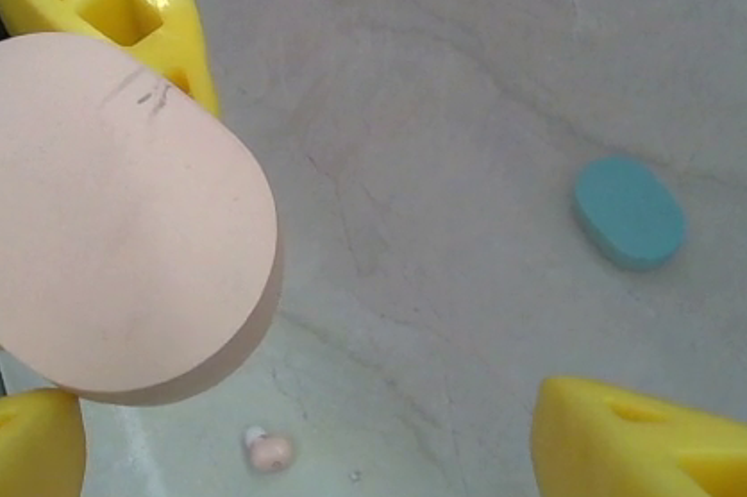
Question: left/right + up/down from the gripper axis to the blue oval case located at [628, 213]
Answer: Right by 16.5 cm and down by 11.1 cm

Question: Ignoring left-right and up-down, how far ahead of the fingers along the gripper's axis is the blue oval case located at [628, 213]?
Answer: 23.6 cm

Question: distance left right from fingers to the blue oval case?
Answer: Right by 16.5 cm

